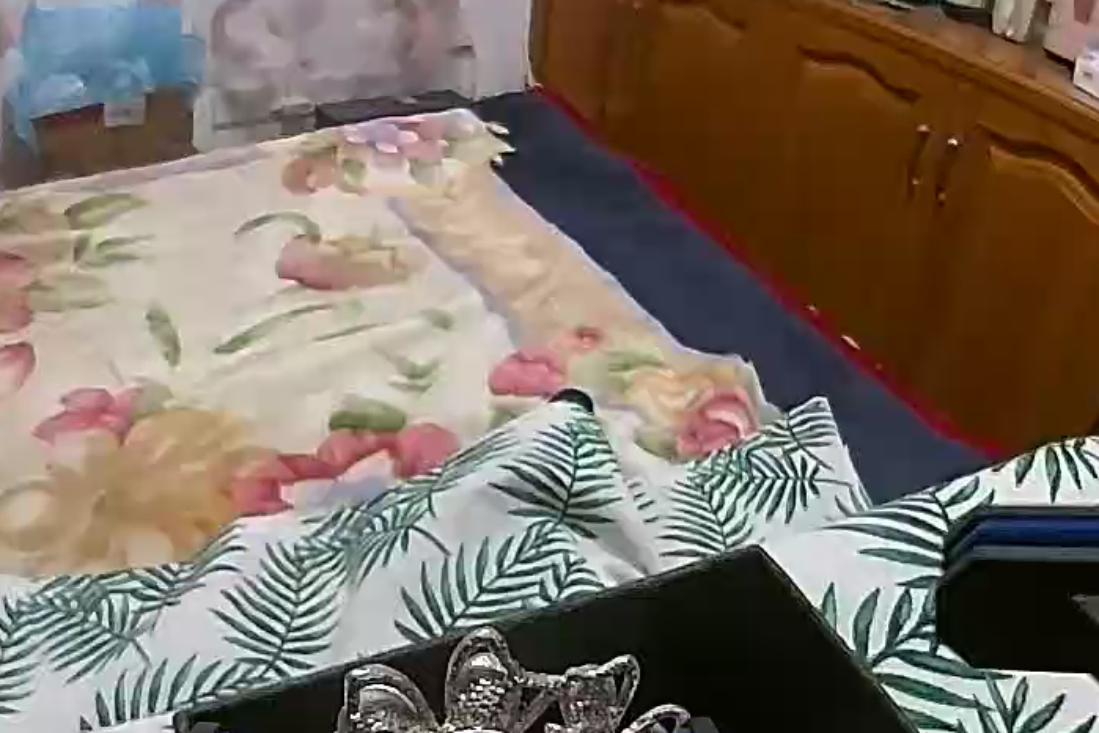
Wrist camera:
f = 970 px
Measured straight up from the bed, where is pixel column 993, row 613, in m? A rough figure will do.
Approx. 0.11 m
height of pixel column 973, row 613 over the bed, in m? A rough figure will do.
Approx. 0.11 m
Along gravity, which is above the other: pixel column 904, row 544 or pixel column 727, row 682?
Pixel column 727, row 682
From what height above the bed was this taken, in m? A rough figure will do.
Approx. 0.20 m
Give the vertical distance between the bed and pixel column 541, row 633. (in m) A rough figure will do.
Approx. 0.05 m
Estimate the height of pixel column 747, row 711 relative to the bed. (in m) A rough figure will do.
Approx. 0.02 m
